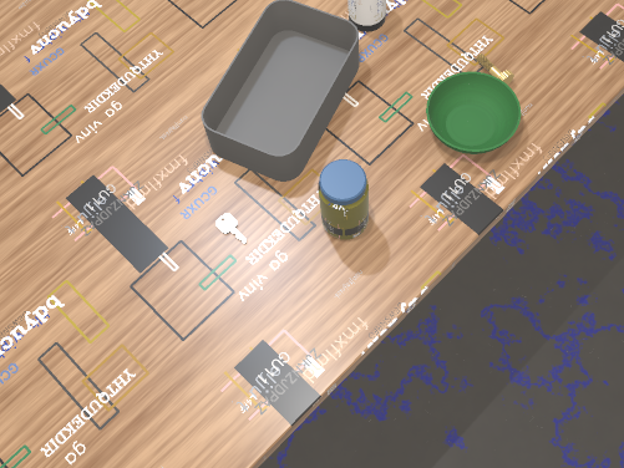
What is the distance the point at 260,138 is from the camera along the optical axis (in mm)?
1159

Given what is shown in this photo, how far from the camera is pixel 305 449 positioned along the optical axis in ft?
5.787

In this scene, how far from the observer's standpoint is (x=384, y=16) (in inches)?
47.82

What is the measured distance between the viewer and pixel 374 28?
3.994ft

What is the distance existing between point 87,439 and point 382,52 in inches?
25.55

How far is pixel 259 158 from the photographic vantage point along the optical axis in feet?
3.600

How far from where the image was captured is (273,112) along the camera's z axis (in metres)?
1.175

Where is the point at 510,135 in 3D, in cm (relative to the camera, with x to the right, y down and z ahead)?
(25.6, -12.8, 110.6)

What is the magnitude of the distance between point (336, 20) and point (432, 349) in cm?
89.0

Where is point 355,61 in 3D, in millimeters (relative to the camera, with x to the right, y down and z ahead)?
(60, -236, 1166)

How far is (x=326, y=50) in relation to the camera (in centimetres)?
121.1

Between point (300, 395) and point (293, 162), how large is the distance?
293mm

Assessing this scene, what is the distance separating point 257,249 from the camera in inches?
43.20

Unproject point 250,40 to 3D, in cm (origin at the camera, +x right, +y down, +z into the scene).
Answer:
(-8.3, -26.4, 115.7)

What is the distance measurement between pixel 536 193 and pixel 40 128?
1.183m

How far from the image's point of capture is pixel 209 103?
1.115 m

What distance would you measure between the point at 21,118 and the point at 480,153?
2.090ft
